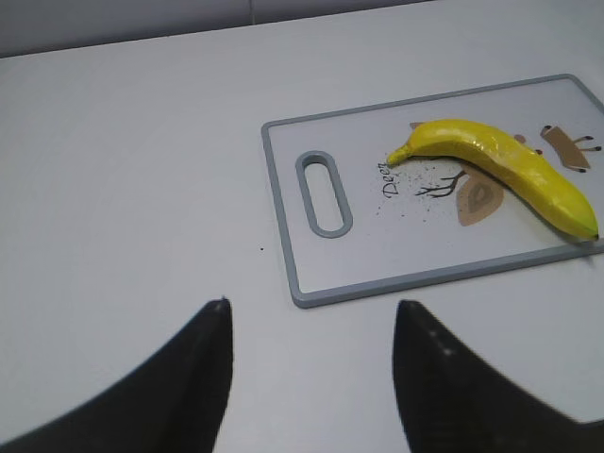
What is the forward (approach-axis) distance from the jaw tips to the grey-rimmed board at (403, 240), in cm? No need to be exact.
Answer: 27
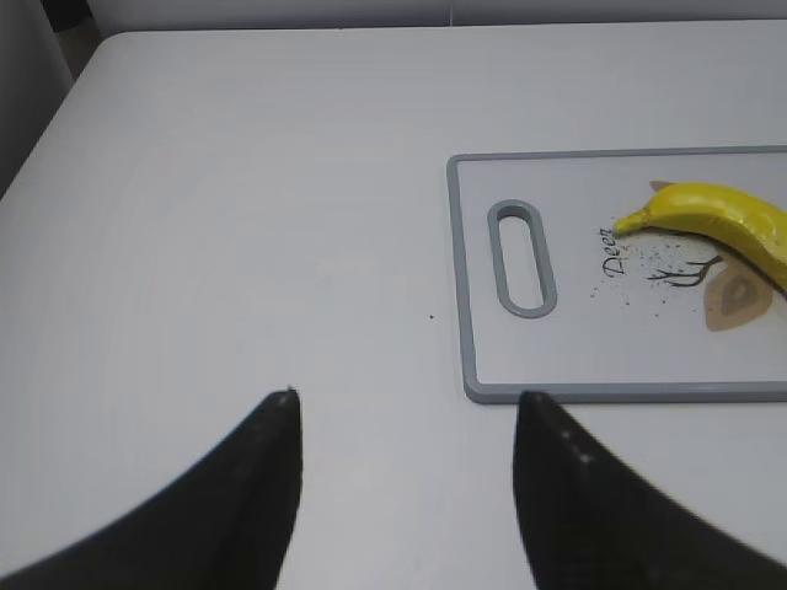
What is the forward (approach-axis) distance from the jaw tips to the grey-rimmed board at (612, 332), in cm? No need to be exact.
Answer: 26
